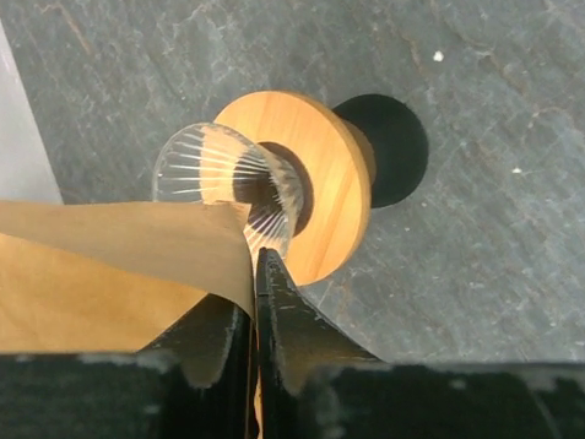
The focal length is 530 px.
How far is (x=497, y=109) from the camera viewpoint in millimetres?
373

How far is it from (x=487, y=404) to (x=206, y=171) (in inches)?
12.62

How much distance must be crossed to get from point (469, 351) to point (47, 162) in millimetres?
598

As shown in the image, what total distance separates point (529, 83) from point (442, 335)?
20.8 centimetres

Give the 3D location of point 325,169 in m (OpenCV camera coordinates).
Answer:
(0.018, -0.028, 0.294)

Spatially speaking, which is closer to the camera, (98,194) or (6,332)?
(6,332)

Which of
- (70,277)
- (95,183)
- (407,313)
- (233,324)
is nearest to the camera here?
(233,324)

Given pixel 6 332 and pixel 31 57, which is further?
pixel 31 57

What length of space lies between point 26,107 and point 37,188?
11.8 cm

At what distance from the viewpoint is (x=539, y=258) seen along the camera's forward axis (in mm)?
385

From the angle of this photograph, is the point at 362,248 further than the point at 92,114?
No

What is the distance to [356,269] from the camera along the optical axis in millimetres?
475

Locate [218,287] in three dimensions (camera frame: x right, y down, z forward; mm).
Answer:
(-16, 14, 111)

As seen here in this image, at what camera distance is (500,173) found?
38.4cm

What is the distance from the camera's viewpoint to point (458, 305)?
0.43 m

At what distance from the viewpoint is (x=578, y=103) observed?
34.5cm

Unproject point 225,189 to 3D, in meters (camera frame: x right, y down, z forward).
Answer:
(-0.044, -0.020, 0.340)

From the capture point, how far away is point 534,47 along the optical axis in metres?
0.35

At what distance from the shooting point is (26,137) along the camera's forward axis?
713mm

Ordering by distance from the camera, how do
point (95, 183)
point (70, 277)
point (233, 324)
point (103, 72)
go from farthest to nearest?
point (95, 183)
point (103, 72)
point (70, 277)
point (233, 324)

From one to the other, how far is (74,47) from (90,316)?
569mm

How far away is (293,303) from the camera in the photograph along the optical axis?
0.338 feet

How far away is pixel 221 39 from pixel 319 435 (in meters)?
0.50
